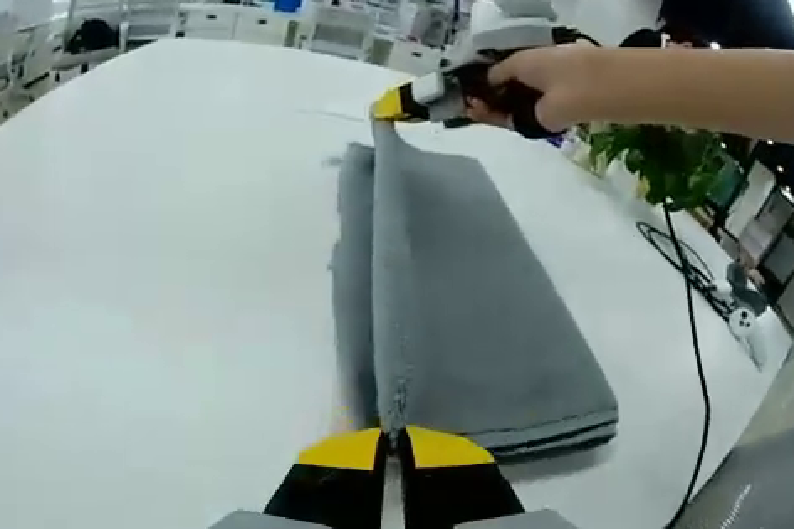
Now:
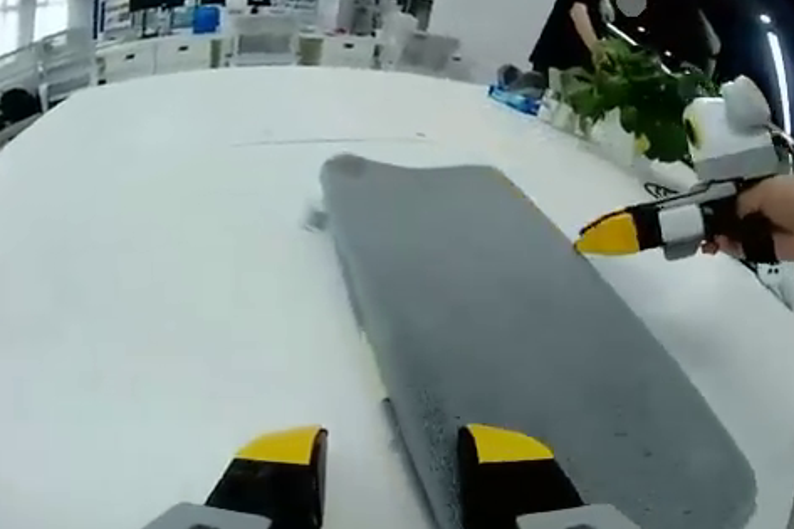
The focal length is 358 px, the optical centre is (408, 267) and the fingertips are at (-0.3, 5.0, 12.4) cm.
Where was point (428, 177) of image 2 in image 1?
[429, 160]
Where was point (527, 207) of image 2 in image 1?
[495, 197]
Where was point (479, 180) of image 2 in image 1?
[465, 169]
